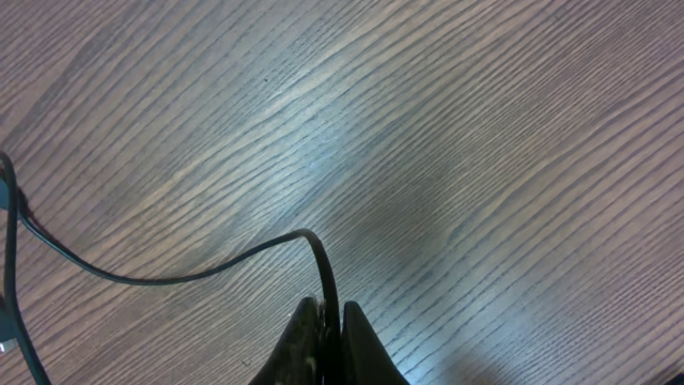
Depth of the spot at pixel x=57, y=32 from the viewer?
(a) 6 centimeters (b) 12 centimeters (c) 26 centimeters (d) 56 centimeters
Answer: c
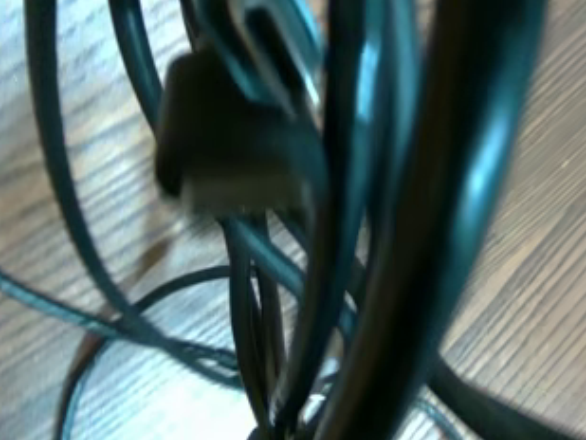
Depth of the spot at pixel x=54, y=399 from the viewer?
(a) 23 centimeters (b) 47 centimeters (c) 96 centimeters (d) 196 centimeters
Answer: a
